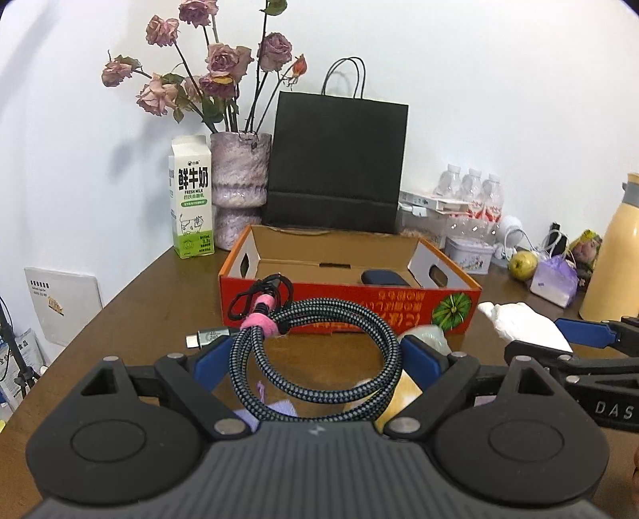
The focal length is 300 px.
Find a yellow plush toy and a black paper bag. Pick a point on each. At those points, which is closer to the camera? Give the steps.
Yellow plush toy: pixel (403, 395), depth ~ 19.6 cm
Black paper bag: pixel (335, 163), depth ~ 53.9 cm
Comparison: 19.6 < 53.9
Answer: yellow plush toy
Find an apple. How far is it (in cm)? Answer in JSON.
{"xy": [523, 265], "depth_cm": 55.2}
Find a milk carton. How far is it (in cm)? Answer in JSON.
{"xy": [191, 208], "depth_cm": 51.0}
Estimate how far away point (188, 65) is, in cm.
53.6
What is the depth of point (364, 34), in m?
0.52
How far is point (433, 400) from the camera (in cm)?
7.0
